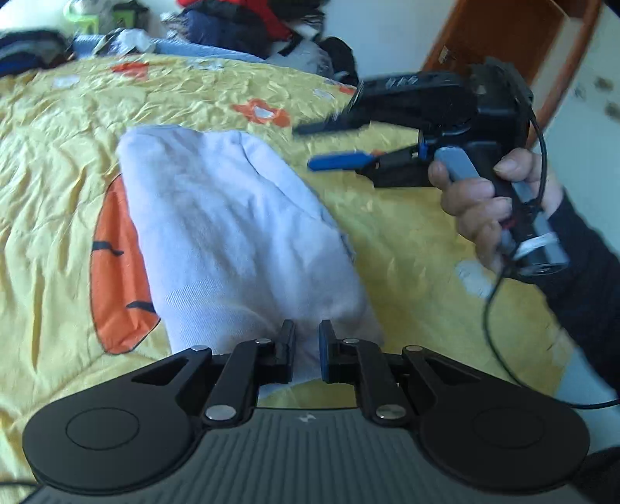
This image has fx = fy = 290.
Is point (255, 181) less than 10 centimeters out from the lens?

no

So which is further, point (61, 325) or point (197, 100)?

point (197, 100)

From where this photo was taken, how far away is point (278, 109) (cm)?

around 44.9 centimeters

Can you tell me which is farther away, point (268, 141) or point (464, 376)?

point (268, 141)

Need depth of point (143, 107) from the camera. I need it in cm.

around 32.5 centimeters

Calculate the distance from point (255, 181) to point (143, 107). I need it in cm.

around 26.1 centimeters

